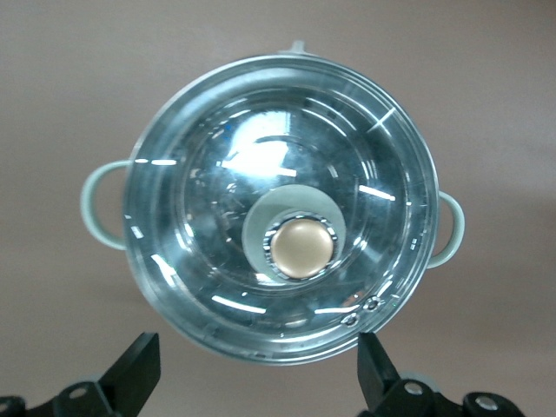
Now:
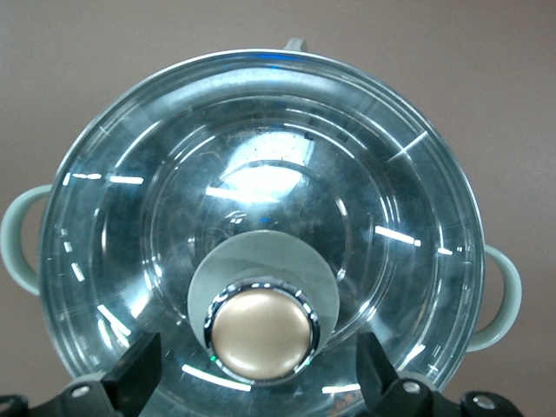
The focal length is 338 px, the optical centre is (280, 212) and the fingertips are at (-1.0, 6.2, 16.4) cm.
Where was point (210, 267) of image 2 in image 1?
[259, 211]
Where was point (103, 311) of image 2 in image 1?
[157, 259]
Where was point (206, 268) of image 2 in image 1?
[256, 212]
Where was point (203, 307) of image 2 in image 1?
[258, 238]
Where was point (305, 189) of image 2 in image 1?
[304, 158]
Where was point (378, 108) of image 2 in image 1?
[360, 93]
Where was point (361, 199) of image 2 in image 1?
[347, 164]
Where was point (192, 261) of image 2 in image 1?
[216, 220]
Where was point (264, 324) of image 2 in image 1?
[305, 240]
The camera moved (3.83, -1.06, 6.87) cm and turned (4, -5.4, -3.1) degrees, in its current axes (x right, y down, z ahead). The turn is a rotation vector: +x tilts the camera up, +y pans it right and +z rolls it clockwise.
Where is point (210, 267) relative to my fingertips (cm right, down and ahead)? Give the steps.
Match in image 1: (259, 211)
Lens distortion: small
With the camera's turn undone = (259, 211) rotated by (-4, 5.4, 3.1) degrees = (290, 234)
Parallax in x = 290 − 210 = 80 px
Pixels from centre = 290 − 280 = 10 px
Depth = (focal length × move right − pixels from centre × move ahead) ÷ parallax = (338 × 3.83 − 10 × 6.87) ÷ 80 = (1294.54 − 68.7) ÷ 80 = 1225.84 ÷ 80 = 15.3 cm
Right of the camera = (x − centre x) × depth ÷ focal length = (210 − 280) × 15.3 ÷ 338 = -3.2 cm
Down from the camera = (y − centre y) × depth ÷ focal length = (267 − 212) × 15.3 ÷ 338 = 2.5 cm
Offset = (right, down, depth) − fingertips = (-3.2, 2.5, 15.3) − (-1.0, 6.2, 16.4) = (-2.2, -3.7, -1.1) cm
If I closed now, would that point be between the fingertips? no
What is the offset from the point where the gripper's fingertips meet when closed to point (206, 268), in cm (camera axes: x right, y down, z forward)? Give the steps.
Match in image 1: (256, 212)
Lens distortion: small
With the camera's turn undone = (256, 212) rotated by (-4, 5.4, 3.1) degrees = (287, 235)
Parallax in x = 287 − 206 = 81 px
Pixels from centre = 287 − 280 = 7 px
Depth = (focal length × move right − pixels from centre × move ahead) ÷ parallax = (338 × 3.83 − 7 × 6.87) ÷ 81 = (1294.54 − 48.09) ÷ 81 = 1246.45 ÷ 81 = 15.4 cm
Right of the camera = (x − centre x) × depth ÷ focal length = (206 − 280) × 15.4 ÷ 338 = -3.4 cm
Down from the camera = (y − centre y) × depth ÷ focal length = (268 − 212) × 15.4 ÷ 338 = 2.6 cm
Offset = (right, down, depth) − fingertips = (-3.4, 2.6, 15.4) − (-1.0, 6.2, 16.4) = (-2.4, -3.6, -1.0) cm
If I closed now, would that point be between the fingertips? no
